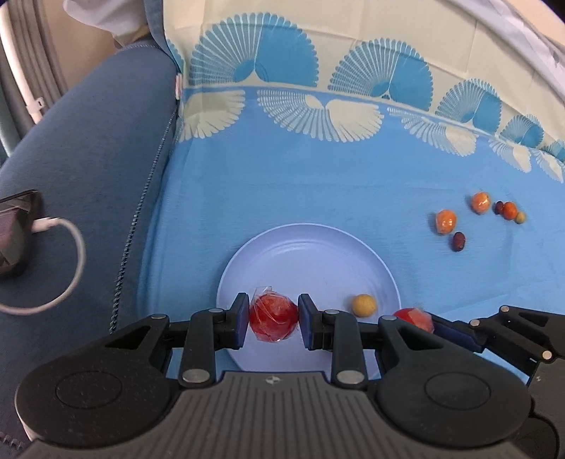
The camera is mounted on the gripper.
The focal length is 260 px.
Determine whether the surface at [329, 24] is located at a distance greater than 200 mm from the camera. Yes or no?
Yes
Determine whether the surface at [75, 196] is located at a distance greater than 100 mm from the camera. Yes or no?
Yes
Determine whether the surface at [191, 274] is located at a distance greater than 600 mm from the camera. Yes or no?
No
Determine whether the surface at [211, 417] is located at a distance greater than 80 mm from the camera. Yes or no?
No
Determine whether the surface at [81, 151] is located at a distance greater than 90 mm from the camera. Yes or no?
Yes
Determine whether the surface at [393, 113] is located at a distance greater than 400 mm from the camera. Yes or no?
Yes
